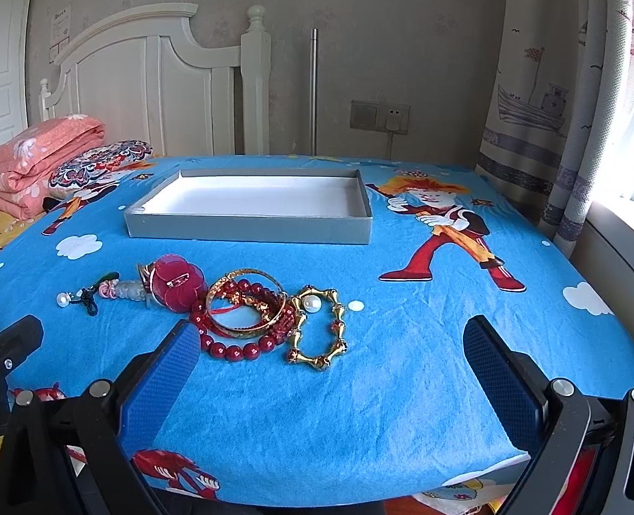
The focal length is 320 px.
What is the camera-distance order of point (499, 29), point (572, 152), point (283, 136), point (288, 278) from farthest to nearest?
1. point (283, 136)
2. point (499, 29)
3. point (572, 152)
4. point (288, 278)

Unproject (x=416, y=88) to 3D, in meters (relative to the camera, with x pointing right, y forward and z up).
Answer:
(0.288, 0.788, 0.491)

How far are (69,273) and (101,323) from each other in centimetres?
11.7

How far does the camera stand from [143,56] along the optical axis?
897mm

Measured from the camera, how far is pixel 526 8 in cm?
37.8

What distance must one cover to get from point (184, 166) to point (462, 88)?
2.533ft

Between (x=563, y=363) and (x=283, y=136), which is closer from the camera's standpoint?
(x=563, y=363)

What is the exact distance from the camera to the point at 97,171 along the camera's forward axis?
707 millimetres

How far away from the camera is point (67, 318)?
22.3cm

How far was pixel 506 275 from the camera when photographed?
28.9cm

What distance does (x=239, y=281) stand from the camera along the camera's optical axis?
261 mm

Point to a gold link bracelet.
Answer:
(318,328)

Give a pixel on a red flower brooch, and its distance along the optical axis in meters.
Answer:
[178,282], 0.240 meters

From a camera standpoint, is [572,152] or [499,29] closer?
[572,152]

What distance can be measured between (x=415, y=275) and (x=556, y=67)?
534 mm

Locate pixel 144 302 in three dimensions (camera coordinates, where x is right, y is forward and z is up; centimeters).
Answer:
(-15.6, 25.3, -4.3)

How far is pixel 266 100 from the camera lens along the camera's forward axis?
899 mm

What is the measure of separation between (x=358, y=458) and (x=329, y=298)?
0.446 ft

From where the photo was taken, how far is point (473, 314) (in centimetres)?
24.2
